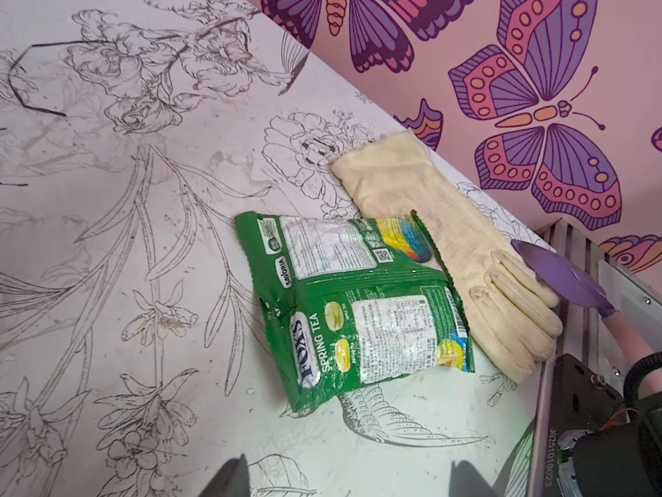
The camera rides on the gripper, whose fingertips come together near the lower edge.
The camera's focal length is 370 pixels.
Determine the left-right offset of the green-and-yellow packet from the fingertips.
I'd say 0.002 meters right.
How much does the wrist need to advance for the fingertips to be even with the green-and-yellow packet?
0.140 meters along the approach axis.
